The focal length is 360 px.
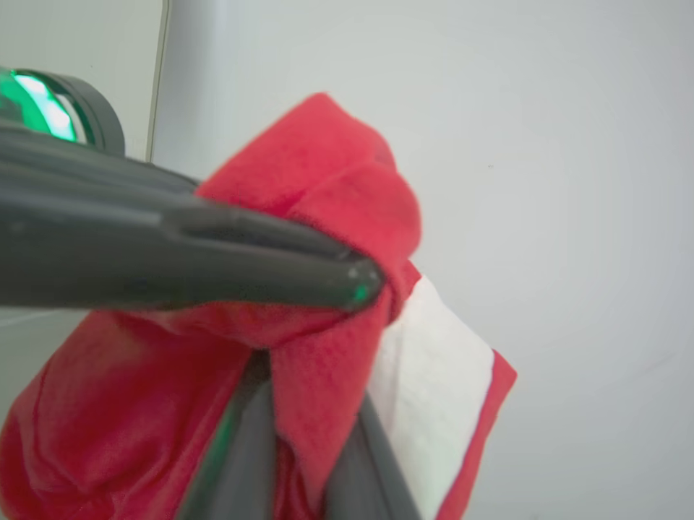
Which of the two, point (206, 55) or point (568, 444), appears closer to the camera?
point (568, 444)

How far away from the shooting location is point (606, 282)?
0.438 m

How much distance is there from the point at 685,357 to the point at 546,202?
227 millimetres

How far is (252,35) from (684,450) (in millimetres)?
777

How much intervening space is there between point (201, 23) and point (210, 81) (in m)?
0.092

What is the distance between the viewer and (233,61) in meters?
0.544

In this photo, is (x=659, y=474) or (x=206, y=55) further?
(x=206, y=55)

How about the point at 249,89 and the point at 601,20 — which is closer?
the point at 601,20

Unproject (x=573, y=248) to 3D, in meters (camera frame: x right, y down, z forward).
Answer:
(0.269, -0.013, 0.446)

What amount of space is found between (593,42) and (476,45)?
12.3cm

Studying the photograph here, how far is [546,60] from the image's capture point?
0.437 meters

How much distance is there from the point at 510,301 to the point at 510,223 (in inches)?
3.86

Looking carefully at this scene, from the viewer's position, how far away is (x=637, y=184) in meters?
0.416

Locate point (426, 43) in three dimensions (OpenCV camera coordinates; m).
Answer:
(0.100, -0.275, 0.476)

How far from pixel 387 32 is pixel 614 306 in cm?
43.9

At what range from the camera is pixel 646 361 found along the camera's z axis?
0.423 meters

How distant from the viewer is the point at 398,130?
1.631 ft

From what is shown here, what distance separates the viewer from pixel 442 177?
0.483m

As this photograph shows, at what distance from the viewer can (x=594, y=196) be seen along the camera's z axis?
0.434m

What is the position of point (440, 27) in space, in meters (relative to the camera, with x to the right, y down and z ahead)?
(0.115, -0.289, 0.468)

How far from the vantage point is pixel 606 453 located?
45.2 centimetres
